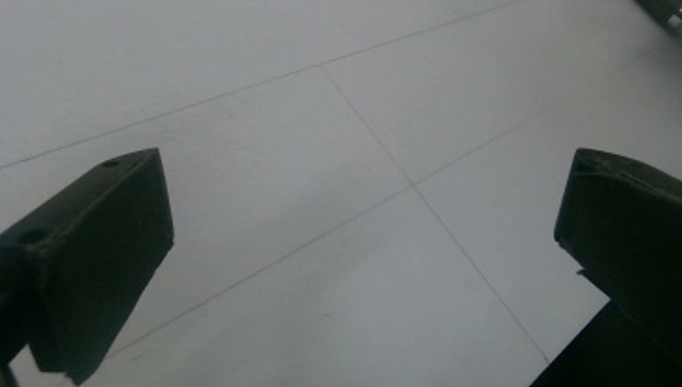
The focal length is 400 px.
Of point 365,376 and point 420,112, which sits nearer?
point 365,376

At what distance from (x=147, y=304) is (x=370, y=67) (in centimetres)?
18.2

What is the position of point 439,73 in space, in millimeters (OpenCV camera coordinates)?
(65, -79, 267)

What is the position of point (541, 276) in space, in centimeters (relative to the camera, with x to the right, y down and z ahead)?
(10.6, 4.4, 21.1)

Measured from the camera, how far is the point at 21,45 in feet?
0.642

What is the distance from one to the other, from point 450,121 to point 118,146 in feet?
0.599

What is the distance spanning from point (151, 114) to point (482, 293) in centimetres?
18.4

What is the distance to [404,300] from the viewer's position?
0.185 metres

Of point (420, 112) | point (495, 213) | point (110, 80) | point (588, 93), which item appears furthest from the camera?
point (588, 93)

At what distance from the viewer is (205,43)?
22.7 centimetres

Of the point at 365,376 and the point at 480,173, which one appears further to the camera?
the point at 480,173

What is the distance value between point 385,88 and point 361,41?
3.9cm

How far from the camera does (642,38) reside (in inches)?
14.07

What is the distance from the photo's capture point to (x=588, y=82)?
0.305 m

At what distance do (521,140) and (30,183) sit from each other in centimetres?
26.1

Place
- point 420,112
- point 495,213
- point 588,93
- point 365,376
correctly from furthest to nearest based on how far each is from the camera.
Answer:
1. point 588,93
2. point 420,112
3. point 495,213
4. point 365,376

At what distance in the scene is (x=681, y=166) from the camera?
28.6 cm

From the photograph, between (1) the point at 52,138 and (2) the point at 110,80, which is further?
(2) the point at 110,80

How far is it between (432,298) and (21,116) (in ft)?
0.669

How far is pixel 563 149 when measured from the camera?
263 millimetres

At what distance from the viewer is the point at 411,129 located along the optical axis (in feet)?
0.777

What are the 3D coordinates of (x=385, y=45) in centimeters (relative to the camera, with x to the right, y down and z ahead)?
(2.9, -9.7, 26.7)

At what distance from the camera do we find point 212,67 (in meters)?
0.220
